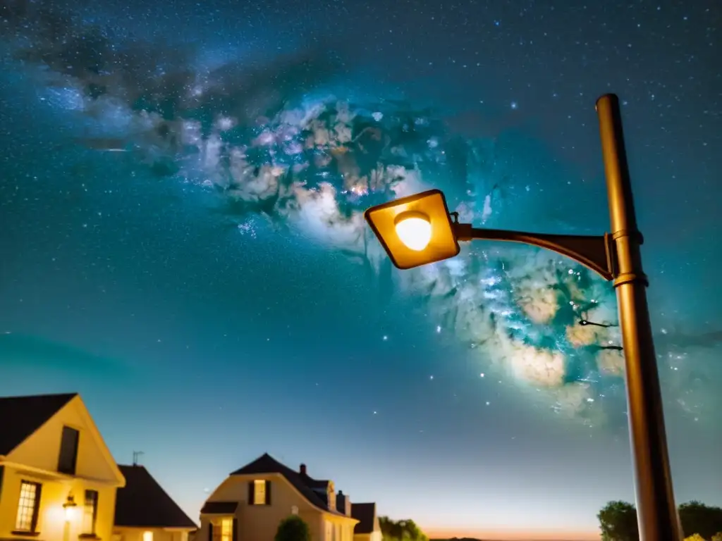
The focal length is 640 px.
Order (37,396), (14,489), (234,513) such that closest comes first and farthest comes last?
(14,489), (37,396), (234,513)

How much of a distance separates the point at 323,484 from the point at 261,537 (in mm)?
7589

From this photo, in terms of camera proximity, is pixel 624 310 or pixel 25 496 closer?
pixel 624 310

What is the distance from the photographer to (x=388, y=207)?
3.55 metres

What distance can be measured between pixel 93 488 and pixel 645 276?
29633 millimetres

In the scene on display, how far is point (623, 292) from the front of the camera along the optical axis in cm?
301

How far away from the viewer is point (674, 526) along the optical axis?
2500 mm

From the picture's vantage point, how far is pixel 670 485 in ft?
8.45

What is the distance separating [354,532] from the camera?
54.8m

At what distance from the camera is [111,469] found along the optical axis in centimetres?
2934

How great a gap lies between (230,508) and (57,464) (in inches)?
676

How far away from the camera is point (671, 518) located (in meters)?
2.51

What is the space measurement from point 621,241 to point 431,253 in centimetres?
110

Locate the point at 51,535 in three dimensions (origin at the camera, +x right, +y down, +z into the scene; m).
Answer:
(-11.93, 10.24, 24.56)

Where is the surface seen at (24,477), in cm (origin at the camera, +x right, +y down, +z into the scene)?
(-1261, 778, 2384)

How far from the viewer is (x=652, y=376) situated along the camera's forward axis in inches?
108

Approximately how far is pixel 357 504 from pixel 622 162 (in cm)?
5976

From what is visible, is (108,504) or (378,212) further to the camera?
(108,504)

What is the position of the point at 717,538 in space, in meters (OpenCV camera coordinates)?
(23.51, 17.70, 42.00)

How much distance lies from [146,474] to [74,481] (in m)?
12.3

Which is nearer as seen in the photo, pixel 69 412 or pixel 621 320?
pixel 621 320

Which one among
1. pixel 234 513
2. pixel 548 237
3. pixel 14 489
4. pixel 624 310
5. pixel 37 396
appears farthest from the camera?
pixel 234 513

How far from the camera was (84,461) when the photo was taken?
27.6 meters
